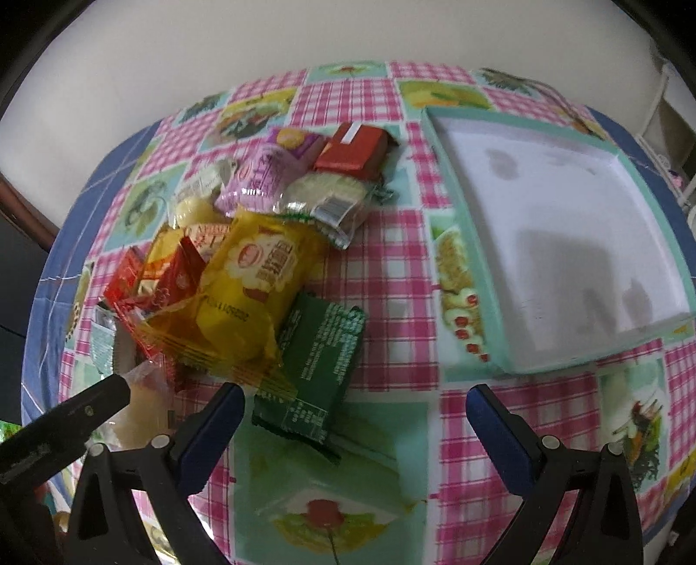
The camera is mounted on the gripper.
1. Quick one: the yellow packet at pixel <248, 294> nearer the lens than the dark green packet at pixel <317, 369>? (Y/N)
Y
2. Looking at this photo, what's the depth of the surface at <178, 415>? Tell me briefly.
14.4 cm.
3. Estimate how far from the lens the surface at <527, 241> is. Tell me briefly.
About 16.0 cm.
